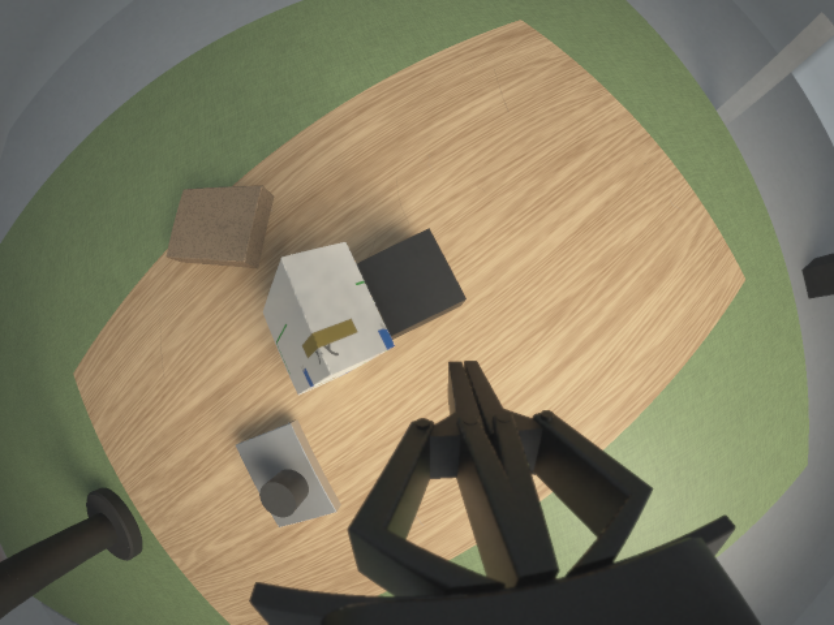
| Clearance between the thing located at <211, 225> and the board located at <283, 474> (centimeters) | 12.0 |
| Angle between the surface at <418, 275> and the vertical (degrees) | 90 |
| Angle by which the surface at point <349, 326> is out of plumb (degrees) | 53 |
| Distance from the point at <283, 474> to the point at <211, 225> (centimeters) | 19.4 |
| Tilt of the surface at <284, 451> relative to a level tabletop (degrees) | 0 |
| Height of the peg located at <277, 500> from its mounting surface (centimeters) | 2.6 |
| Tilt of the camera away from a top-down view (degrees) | 6 |
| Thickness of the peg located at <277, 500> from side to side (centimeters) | 2.7 |
